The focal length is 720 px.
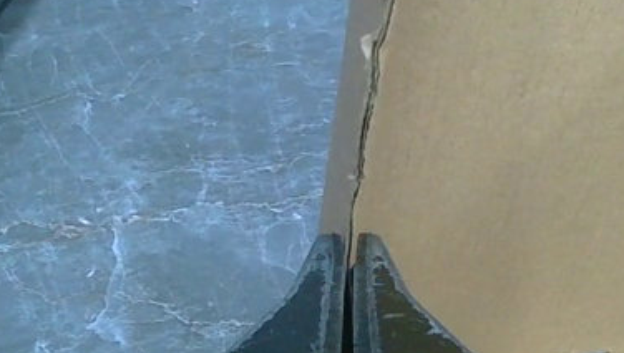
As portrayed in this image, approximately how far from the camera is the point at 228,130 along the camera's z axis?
30.4cm

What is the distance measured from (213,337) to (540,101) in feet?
0.451

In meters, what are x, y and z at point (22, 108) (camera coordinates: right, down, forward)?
(-0.117, -0.028, 0.298)

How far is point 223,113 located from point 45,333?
113 millimetres

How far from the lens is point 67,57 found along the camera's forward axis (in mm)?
316

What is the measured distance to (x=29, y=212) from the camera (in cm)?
27.3

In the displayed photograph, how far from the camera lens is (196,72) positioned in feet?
1.046

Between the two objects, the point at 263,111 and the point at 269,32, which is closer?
the point at 263,111

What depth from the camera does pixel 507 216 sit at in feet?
0.692

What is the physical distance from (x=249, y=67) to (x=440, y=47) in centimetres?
15.9

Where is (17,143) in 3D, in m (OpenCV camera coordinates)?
(-0.115, -0.013, 0.289)

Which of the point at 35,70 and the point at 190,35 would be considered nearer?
the point at 35,70

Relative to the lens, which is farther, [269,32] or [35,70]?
[269,32]

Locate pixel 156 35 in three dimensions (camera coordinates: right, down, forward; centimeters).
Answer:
(-6.9, -6.4, 32.9)

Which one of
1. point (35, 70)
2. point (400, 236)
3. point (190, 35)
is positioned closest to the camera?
point (400, 236)

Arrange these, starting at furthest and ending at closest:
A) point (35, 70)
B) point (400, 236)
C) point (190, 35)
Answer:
point (190, 35) > point (35, 70) > point (400, 236)

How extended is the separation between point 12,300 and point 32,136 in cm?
7.0

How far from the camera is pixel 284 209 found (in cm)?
28.6

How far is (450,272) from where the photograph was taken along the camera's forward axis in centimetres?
21.3

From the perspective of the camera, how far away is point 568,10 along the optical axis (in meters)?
0.185

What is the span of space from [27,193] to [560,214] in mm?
193

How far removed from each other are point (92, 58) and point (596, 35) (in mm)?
215

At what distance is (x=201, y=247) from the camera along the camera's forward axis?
273 mm
